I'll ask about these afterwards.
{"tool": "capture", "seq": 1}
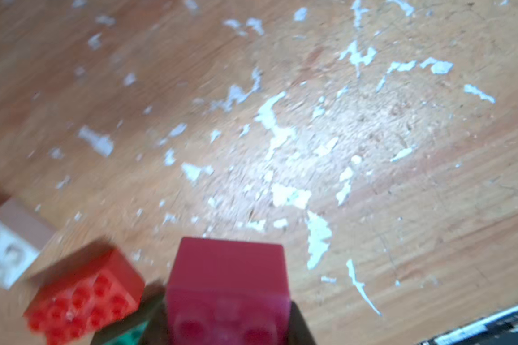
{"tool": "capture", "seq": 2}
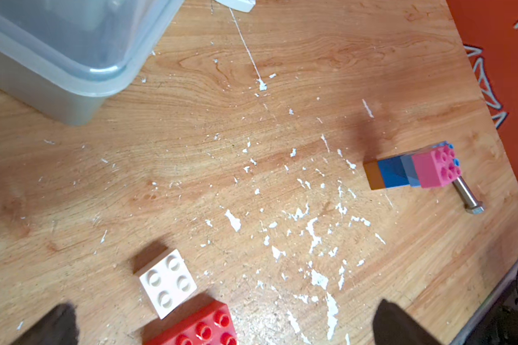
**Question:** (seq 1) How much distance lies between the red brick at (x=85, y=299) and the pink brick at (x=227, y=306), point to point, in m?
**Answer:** 0.129 m

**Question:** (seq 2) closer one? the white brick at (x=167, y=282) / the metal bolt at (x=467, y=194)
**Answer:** the white brick

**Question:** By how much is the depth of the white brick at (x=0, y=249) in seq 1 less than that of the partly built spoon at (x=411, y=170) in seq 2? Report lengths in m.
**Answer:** 0.145 m

